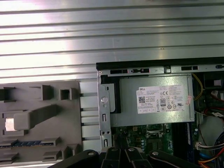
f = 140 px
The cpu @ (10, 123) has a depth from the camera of 354 mm.
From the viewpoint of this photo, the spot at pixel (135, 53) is 387 mm away.
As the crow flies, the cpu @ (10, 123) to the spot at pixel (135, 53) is 378 mm.
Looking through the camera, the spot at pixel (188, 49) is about 389 mm away.
